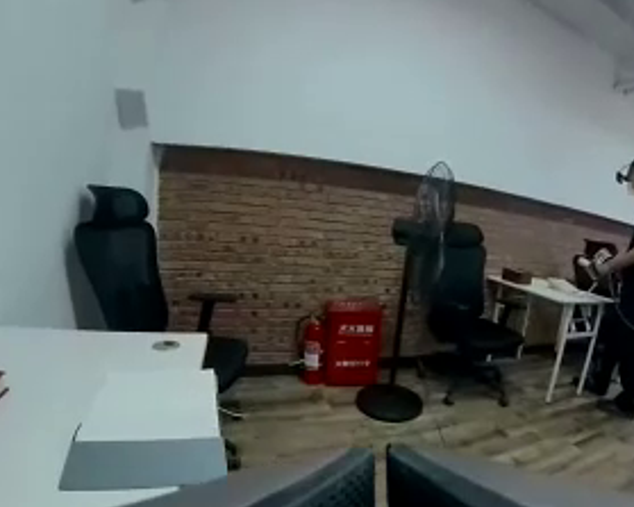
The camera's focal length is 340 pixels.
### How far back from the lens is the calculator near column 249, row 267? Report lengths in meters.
No calculator in this image.

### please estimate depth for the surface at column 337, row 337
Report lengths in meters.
2.06 meters.

